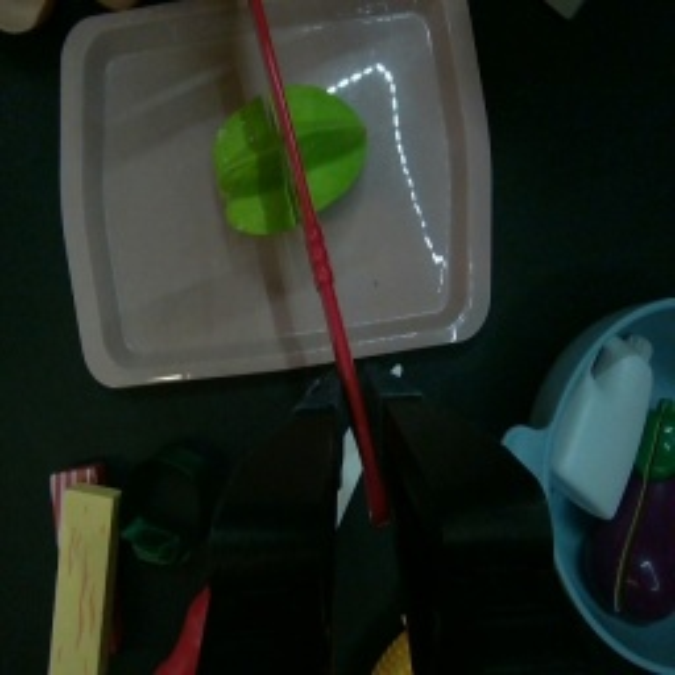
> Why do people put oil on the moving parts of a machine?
Oil reduces friction, so the parts move smoothly and wear out more slowly.
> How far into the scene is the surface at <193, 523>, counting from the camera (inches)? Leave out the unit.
8.9
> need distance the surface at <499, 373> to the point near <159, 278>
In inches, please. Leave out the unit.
7.6
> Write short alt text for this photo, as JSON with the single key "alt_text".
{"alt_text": "A dark tabletop seen from above a robot gripper, with toy food and containers around it."}
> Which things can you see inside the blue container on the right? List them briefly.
A white plastic bottle shape and a toy eggplant
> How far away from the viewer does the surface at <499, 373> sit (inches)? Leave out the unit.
8.9
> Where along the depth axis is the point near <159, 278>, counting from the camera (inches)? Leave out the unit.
9.1
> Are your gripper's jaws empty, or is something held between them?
Holding a thin red stick
